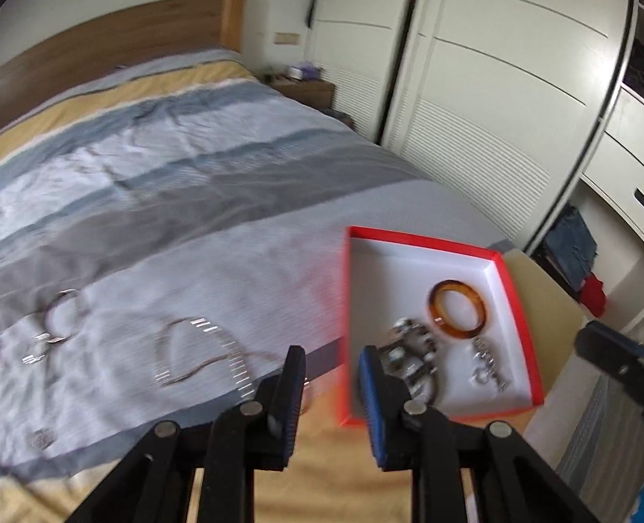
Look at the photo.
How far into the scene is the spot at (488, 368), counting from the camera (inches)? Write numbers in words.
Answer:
ten inches
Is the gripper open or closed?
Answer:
The gripper is open, with a gap between its two black jaws.
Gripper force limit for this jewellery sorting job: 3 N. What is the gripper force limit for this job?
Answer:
3 N
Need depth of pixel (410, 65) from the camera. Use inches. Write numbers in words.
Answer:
forty-two inches
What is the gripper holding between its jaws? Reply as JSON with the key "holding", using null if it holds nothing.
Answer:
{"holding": null}
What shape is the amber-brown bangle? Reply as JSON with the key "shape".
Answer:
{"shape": "ring"}
